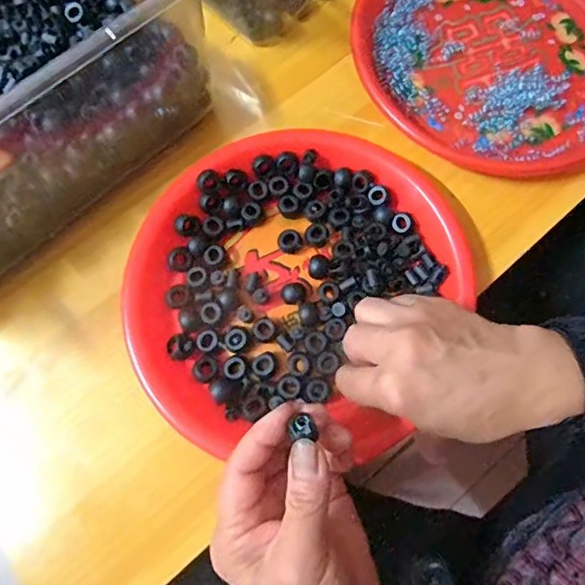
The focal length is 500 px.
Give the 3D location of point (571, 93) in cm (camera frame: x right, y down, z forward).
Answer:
(23.4, -16.6, 37.9)

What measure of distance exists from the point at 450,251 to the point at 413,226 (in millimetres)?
32

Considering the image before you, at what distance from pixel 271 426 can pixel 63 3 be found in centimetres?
34.0

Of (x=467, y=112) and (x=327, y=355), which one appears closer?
(x=327, y=355)

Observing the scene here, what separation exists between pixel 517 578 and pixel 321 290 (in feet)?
0.660

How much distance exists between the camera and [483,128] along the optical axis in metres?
0.374

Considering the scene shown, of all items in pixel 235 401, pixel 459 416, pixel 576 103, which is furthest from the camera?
pixel 576 103

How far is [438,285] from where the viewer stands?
341mm

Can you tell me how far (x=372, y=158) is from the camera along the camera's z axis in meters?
0.362

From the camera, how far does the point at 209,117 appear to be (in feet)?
1.300

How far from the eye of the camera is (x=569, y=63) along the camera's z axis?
389 millimetres

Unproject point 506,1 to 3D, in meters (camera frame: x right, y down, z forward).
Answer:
(0.192, -0.262, 0.408)

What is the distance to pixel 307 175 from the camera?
1.203 ft

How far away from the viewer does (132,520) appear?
35.2 cm

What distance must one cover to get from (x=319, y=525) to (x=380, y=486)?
564 mm

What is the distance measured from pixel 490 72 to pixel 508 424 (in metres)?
0.292

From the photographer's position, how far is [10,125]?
35.9 centimetres

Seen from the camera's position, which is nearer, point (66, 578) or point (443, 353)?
point (443, 353)

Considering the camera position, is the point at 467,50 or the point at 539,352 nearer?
the point at 539,352

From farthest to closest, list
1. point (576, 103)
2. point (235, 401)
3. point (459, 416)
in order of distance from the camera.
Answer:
point (576, 103), point (235, 401), point (459, 416)

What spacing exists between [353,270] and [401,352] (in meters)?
0.096

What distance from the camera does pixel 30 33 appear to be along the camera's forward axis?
38.4cm

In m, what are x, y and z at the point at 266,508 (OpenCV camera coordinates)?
(-0.011, 0.110, 0.272)
